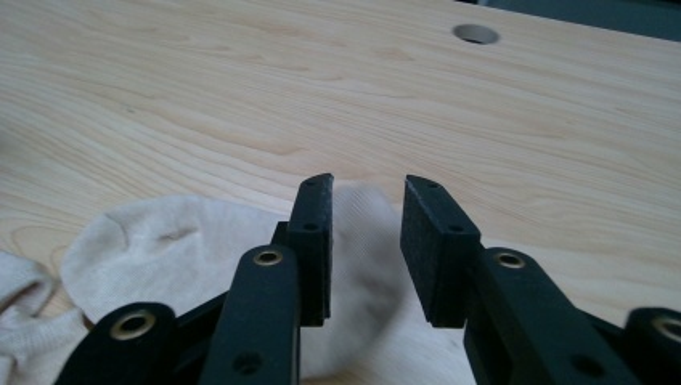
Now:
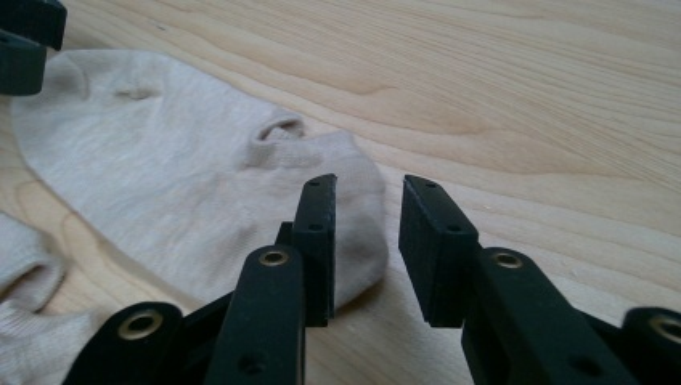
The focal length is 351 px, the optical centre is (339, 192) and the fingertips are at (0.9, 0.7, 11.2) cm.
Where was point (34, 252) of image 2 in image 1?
[32, 273]
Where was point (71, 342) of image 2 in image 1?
[65, 328]
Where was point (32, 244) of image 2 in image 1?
[30, 268]
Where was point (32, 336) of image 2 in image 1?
[32, 327]
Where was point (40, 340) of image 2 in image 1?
[40, 327]
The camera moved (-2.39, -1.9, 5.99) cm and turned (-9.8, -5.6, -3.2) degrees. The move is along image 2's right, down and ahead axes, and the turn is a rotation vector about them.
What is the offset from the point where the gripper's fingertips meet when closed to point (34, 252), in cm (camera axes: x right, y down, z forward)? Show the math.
Match in image 1: (32, 273)
Lens distortion: small
Corrected for the turn = (32, 273) rotated by (9.8, 5.6, 3.2) degrees = (91, 193)
Shift in y = 193 - 252 = -59 px
Pixels from centre = 193 - 192 = 1 px
Depth = (focal length * move down - pixels from centre * move ahead) / shift = (351 * (-1.9) - 1 * 5.99) / (-59) = (-666.9 - 5.99) / (-59) = -672.89 / (-59) = 11.4 cm
Right of the camera = (x - centre x) * depth / focal length = (34 - 339) * 11.4 / 351 = -9.9 cm
Down from the camera = (y - centre y) * depth / focal length = (252 - 192) * 11.4 / 351 = 1.9 cm
Offset = (right, down, depth) - fingertips = (-9.9, 1.9, 11.4) - (0.9, 0.7, 11.2) = (-10.8, 1.2, 0.2) cm
Is that point where the fingertips would close? no
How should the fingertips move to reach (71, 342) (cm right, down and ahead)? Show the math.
Match in image 1: (65, 328)
Lens distortion: small
Corrected for the turn = (65, 328) rotated by (9.8, 5.6, 3.2) degrees = (122, 244)
Shift in y = 244 - 342 = -98 px
Pixels from centre = 244 - 192 = 52 px
Depth = (focal length * move down - pixels from centre * move ahead) / shift = (351 * (-1.9) - 52 * 5.99) / (-98) = (-666.9 - 311.48) / (-98) = -978.38 / (-98) = 10.0 cm
Right of the camera = (x - centre x) * depth / focal length = (71 - 339) * 10.0 / 351 = -7.6 cm
Down from the camera = (y - centre y) * depth / focal length = (342 - 192) * 10.0 / 351 = 4.3 cm
Offset = (right, down, depth) - fingertips = (-7.6, 4.3, 10.0) - (0.9, 0.7, 11.2) = (-8.5, 3.6, -1.2) cm
Is that point where the fingertips would close? no
